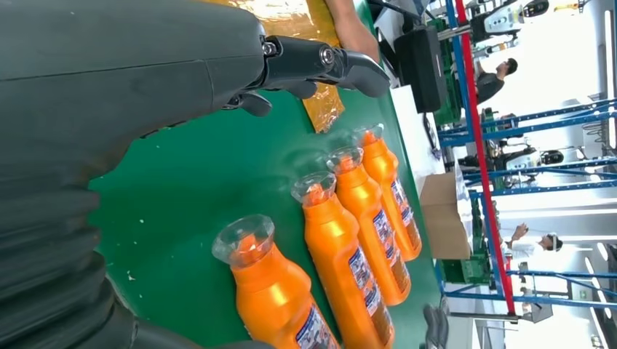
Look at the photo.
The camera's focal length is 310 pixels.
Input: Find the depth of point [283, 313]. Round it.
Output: approximately 30 cm
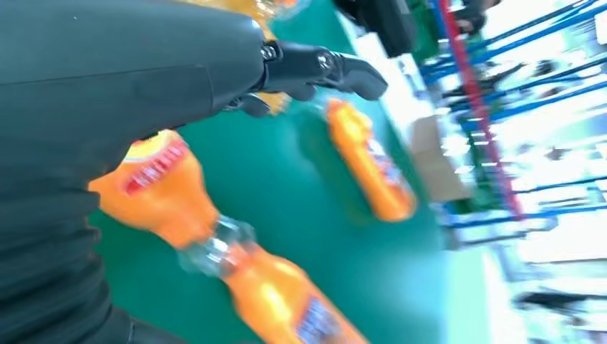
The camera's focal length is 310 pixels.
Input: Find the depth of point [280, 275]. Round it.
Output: approximately 31 cm
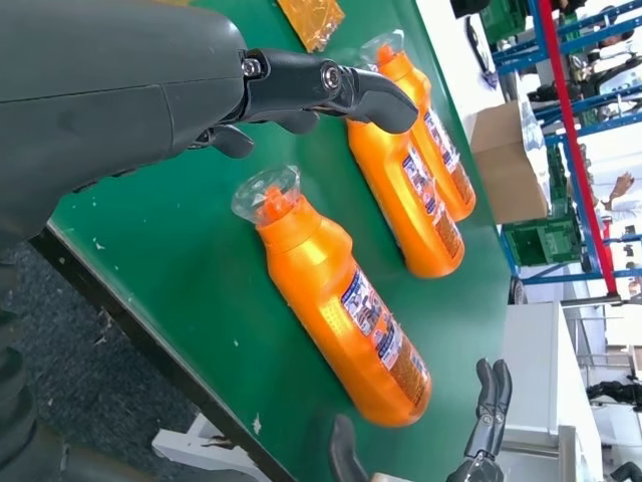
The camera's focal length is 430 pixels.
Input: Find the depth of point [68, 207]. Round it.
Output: approximately 25 cm
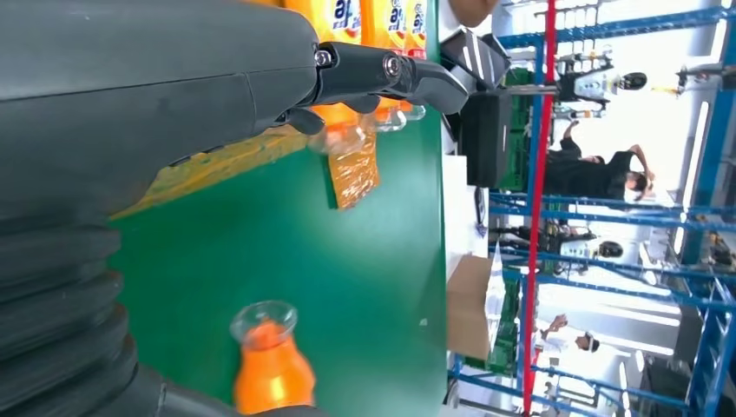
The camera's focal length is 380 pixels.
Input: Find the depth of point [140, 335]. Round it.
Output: approximately 29 cm
